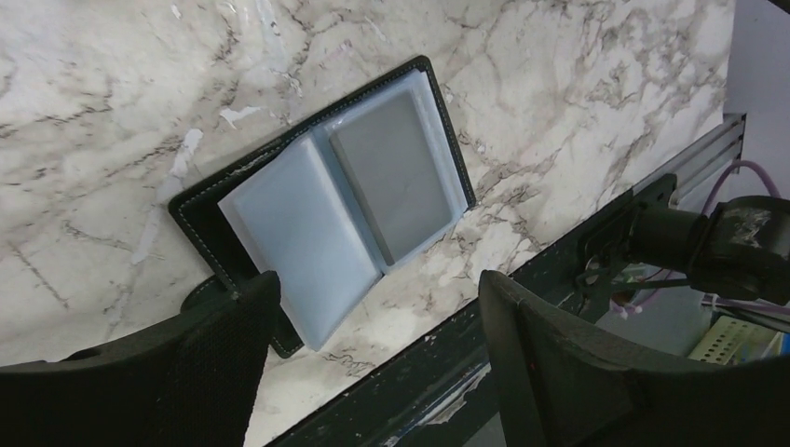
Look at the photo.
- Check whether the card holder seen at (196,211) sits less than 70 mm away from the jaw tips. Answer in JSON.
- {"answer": false}
